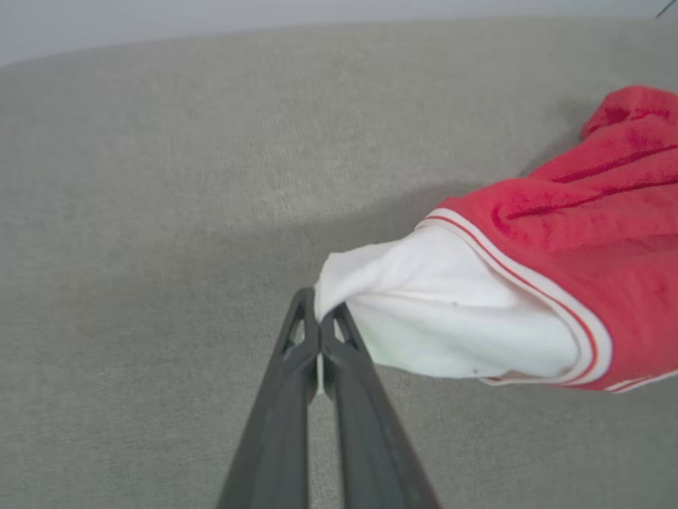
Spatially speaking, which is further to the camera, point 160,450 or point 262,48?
point 262,48

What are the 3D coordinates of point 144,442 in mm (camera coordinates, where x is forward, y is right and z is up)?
(211, -122, -118)

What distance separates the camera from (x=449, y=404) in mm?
236

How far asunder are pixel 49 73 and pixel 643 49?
60.0cm

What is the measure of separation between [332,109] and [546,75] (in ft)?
0.693

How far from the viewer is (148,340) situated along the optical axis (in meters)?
0.227

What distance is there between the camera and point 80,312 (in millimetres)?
228

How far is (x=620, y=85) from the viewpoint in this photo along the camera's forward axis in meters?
0.336

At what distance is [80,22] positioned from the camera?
0.361 m

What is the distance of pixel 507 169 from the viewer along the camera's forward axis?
28.6cm

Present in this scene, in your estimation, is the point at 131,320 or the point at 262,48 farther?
the point at 262,48

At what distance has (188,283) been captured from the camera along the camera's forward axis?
23.9cm

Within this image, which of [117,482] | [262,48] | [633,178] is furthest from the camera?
[262,48]

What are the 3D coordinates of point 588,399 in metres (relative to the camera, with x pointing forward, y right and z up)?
(0.248, 0.173, -0.100)

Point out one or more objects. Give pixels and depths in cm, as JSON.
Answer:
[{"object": "grey cushion", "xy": [81, 212], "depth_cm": 24.9}]

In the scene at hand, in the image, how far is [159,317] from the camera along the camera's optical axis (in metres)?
0.231

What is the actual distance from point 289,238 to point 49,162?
206 mm

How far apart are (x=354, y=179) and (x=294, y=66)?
12.9 centimetres
